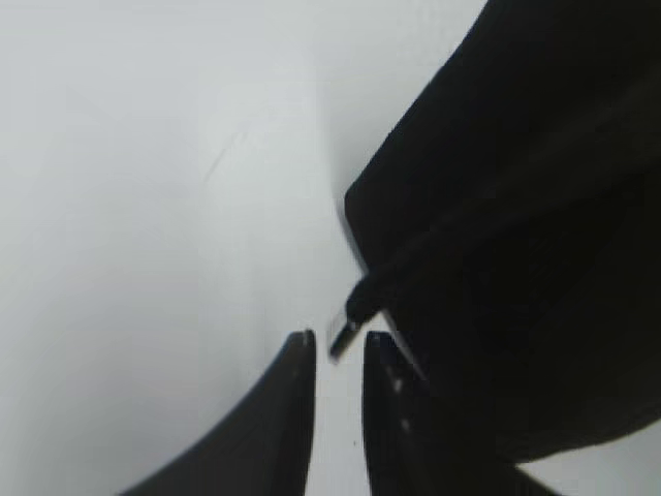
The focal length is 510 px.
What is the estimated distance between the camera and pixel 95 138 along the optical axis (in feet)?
0.883

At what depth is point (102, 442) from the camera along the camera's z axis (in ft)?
0.655

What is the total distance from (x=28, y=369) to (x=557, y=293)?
211 mm

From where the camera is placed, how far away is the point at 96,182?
25.7cm

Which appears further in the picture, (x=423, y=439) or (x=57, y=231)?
(x=57, y=231)

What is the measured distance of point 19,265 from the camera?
22.9cm

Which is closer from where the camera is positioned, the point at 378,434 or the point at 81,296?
the point at 378,434

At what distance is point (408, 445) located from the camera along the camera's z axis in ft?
0.242

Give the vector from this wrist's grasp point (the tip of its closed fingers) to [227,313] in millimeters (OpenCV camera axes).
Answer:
(-50, 4, 110)

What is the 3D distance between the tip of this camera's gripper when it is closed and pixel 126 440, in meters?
0.126

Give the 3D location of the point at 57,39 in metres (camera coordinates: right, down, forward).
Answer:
(-0.160, -0.112, 0.296)

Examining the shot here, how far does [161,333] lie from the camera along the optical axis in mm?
222

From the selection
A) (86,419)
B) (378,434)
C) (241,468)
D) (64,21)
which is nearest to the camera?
(241,468)

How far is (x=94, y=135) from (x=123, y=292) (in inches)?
3.72

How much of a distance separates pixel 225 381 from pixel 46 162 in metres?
0.145

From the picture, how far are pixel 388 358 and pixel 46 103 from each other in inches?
10.06

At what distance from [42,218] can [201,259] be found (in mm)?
77

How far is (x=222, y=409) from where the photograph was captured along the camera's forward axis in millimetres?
212

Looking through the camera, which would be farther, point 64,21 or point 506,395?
point 64,21

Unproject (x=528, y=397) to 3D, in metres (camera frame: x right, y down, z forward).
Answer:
(0.080, 0.068, 0.211)

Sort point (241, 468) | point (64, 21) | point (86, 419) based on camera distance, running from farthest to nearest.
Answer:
point (64, 21)
point (86, 419)
point (241, 468)

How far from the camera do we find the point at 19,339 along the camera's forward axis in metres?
0.213

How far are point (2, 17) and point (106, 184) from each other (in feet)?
0.449

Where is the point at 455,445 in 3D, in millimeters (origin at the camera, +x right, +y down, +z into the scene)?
(18, 31, 74)

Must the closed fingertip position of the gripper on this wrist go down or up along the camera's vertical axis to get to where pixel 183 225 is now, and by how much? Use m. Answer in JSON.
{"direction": "up", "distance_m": 0.036}

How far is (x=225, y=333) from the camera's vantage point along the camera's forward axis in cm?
22.6

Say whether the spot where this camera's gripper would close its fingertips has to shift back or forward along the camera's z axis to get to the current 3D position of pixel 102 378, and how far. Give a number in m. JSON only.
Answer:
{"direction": "forward", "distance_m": 0.090}
